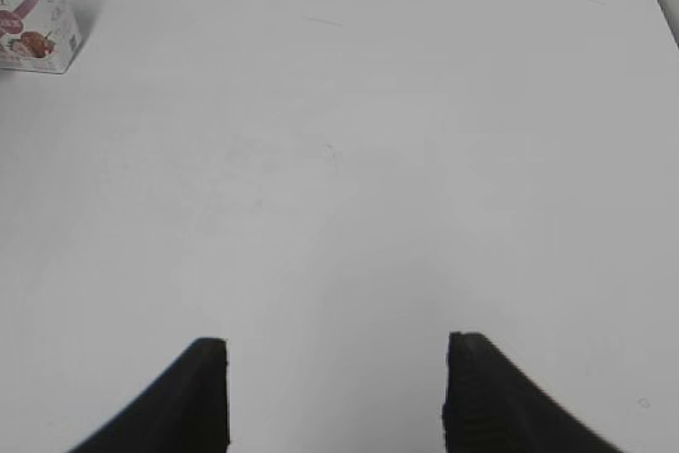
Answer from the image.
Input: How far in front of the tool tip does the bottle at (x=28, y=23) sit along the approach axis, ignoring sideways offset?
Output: 37.8 centimetres.
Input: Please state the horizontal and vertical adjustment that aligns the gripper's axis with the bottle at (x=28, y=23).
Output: Left 21.4 centimetres, up 3.7 centimetres.
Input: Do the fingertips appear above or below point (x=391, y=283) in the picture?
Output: Below.
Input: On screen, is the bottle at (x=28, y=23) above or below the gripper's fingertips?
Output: Above.
